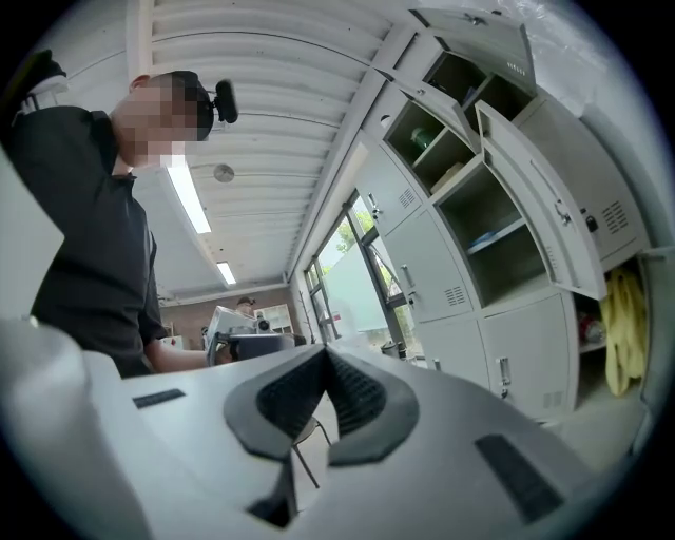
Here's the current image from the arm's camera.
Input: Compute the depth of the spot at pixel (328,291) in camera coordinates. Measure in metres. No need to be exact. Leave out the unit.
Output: 3.39
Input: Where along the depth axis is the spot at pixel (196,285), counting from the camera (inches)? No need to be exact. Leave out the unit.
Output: 132
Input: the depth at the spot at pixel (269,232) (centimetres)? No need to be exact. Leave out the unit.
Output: 284
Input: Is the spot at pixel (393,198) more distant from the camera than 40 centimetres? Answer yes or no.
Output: Yes
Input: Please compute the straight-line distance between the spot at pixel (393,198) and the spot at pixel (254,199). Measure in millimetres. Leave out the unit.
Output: 2045
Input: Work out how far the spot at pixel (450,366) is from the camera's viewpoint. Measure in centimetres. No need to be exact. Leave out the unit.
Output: 53
